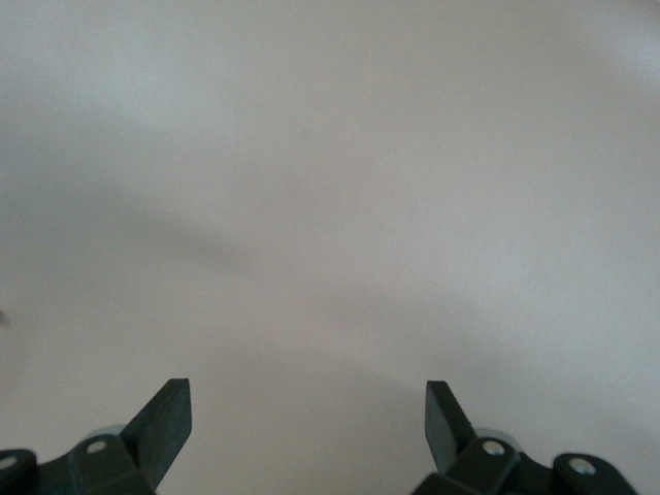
In three-dimensional space, how far apart are point (571, 105) and point (32, 137)?
Answer:
46.6 cm
In this picture, how far from the camera is point (145, 377)?
Answer:
35.9 cm
depth of point (571, 105)
Answer:
35.9 cm
Depth reading at point (415, 202)?
Answer:
35.9 cm
Could you estimate how far point (231, 99) is from the camera?
Answer:
33.4 cm
Tell me which of point (32, 137) and point (253, 457) sits nearer to the lens.
Answer:
point (32, 137)
So how far away from us is point (178, 217) in this picture?
Answer:
34.4 cm
